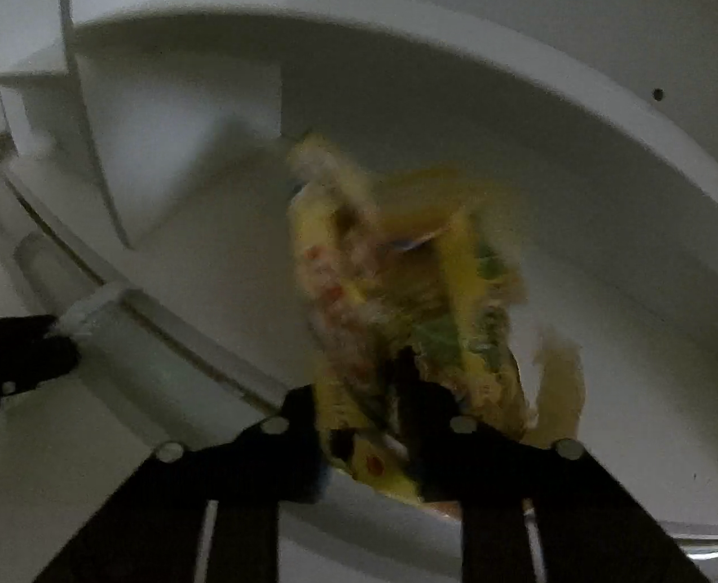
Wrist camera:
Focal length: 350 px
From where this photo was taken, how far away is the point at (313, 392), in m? Looking through the camera, the point at (313, 392) is about 0.097 m away.
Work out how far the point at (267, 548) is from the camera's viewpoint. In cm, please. Seen from the camera, the point at (267, 548) lies at a depth of 4.6 cm.
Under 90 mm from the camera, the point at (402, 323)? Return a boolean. False
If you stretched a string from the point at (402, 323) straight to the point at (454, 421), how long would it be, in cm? The vector from the point at (402, 323) to the point at (454, 421) has a length of 4.4 cm.
